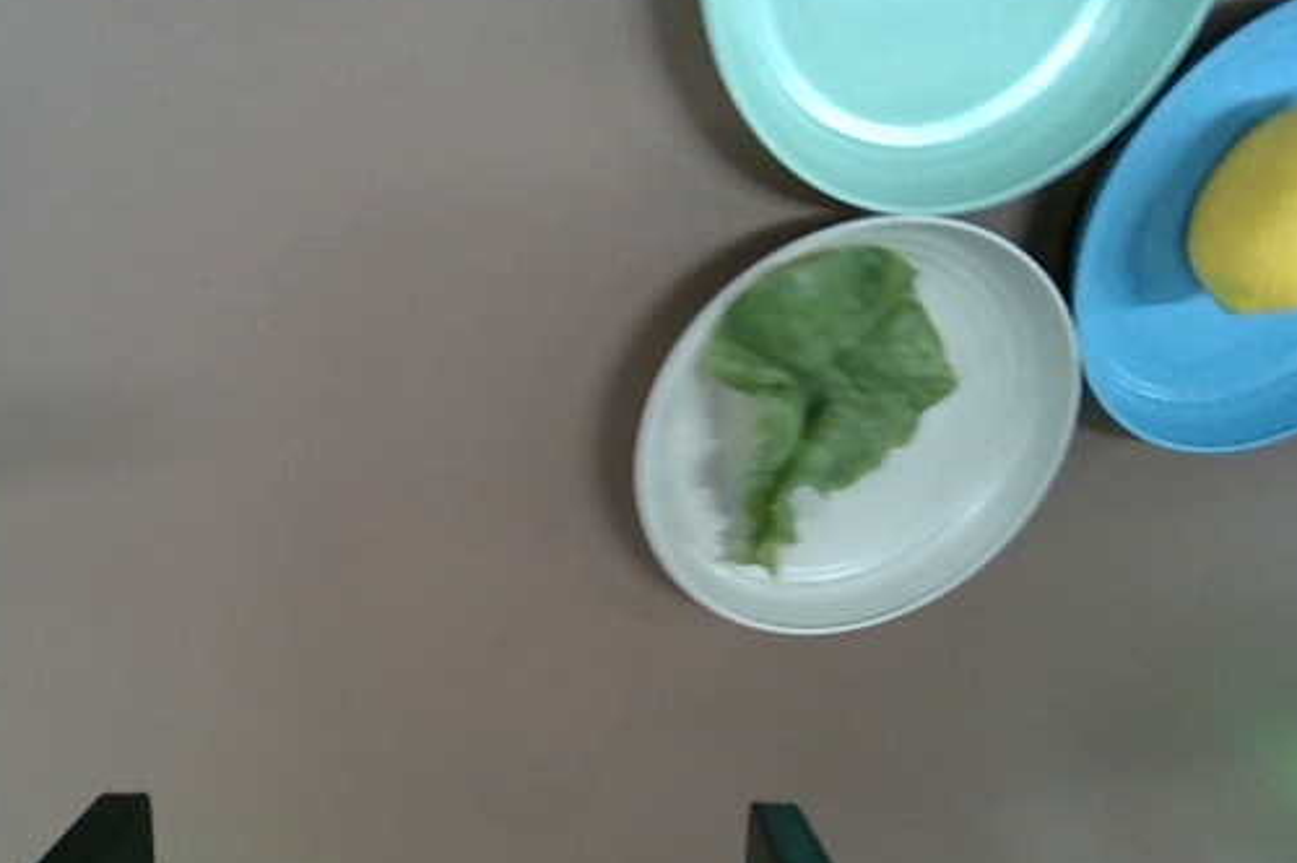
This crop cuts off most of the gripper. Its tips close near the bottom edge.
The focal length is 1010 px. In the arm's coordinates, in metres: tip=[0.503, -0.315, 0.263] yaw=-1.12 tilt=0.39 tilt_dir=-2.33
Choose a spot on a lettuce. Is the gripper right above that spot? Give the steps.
Lettuce: pixel (833, 344)
Going straight down, the gripper lands at: (390, 341)
Gap right in the image ≈ 0.180 m
Gap up in the image ≈ -0.008 m
Image right, in the arm's axes = (cos(yaw), sin(yaw)) = (cos(-1.12), sin(-1.12)) = (0.436, -0.900)
Image up, in the arm's axes = (-sin(yaw), cos(yaw)) = (0.900, 0.436)
Move = gap right × image right + gap up × image up = 0.180 × (0.436, -0.900) + (-0.008) × (0.900, 0.436) = (0.071, -0.165) m
Goal = tip + move = (0.503, -0.315) + (0.071, -0.165) = (0.574, -0.480) m
Length of the move = √(0.071² + (-0.165)²) = 0.180 m
Lined up (within 0.02 m)? 0.180 ≥ 0.02, so no
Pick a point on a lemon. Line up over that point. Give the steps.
Lemon: pixel (1267, 211)
Going straight down, the gripper lands at: (390, 341)
Gap right in the image ≈ 0.336 m
Gap up in the image ≈ 0.045 m
Image right, in the arm's axes = (cos(yaw), sin(yaw)) = (cos(-1.12), sin(-1.12)) = (0.436, -0.900)
Image up, in the arm's axes = (-sin(yaw), cos(yaw)) = (0.900, 0.436)
Move = gap right × image right + gap up × image up = 0.336 × (0.436, -0.900) + 0.045 × (0.900, 0.436) = (0.187, -0.283) m
Goal = tip + move = (0.503, -0.315) + (0.187, -0.283) = (0.690, -0.598) m
Length of the move = √(0.187² + (-0.283)²) = 0.339 m
Lined up before the move (within 0.02 m)? 0.339 ≥ 0.02, so no
